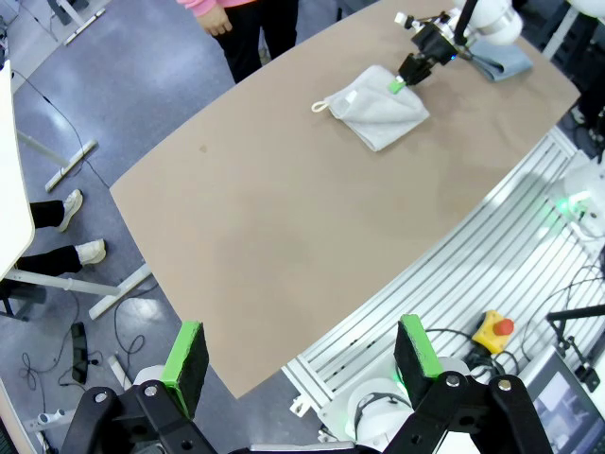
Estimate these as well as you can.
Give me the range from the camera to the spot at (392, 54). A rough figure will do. Roughly 78 cm
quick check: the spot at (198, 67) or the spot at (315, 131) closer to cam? The spot at (315, 131)
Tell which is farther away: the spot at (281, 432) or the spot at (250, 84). The spot at (281, 432)
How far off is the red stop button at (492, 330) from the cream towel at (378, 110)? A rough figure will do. Roughly 55 cm
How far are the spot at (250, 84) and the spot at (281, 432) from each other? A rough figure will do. Roughly 144 cm
